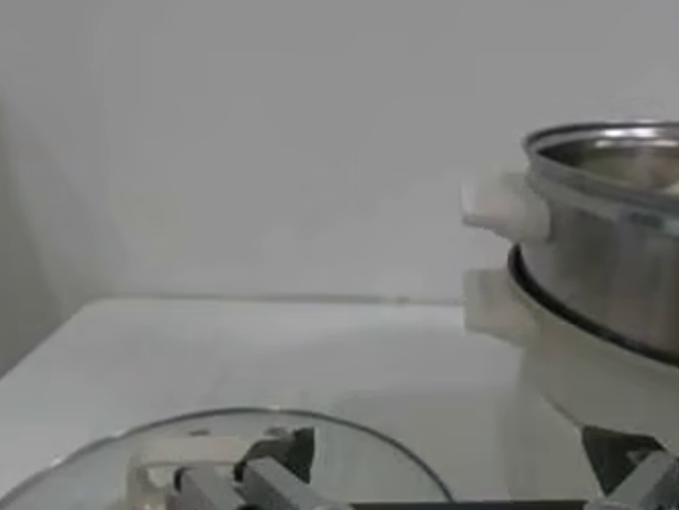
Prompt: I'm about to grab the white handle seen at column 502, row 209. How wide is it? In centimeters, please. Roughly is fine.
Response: Roughly 4 cm.

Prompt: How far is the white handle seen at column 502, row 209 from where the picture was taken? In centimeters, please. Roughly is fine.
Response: Roughly 35 cm.

